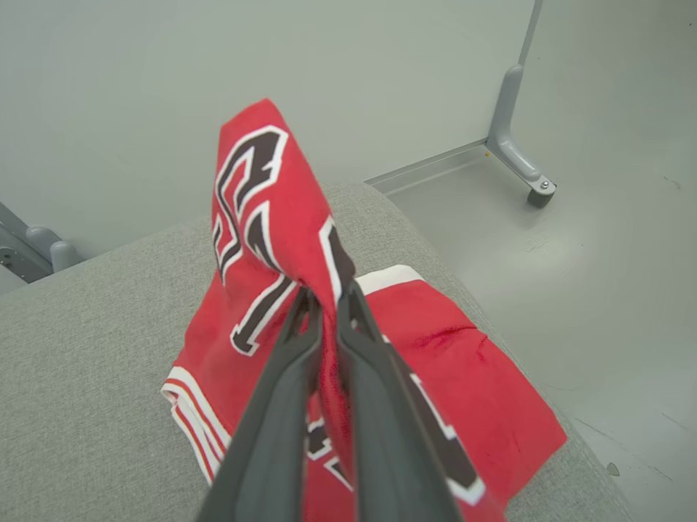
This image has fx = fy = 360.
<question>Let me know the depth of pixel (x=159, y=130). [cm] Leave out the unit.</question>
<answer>54</answer>
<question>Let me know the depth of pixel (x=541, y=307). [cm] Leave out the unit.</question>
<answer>75</answer>
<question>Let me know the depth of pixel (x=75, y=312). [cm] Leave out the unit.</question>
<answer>30</answer>
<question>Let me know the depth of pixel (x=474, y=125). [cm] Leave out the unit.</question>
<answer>80</answer>
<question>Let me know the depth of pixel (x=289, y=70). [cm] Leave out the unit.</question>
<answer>55</answer>
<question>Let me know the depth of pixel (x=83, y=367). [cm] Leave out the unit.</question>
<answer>27</answer>
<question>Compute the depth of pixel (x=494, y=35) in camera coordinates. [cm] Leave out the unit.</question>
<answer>65</answer>
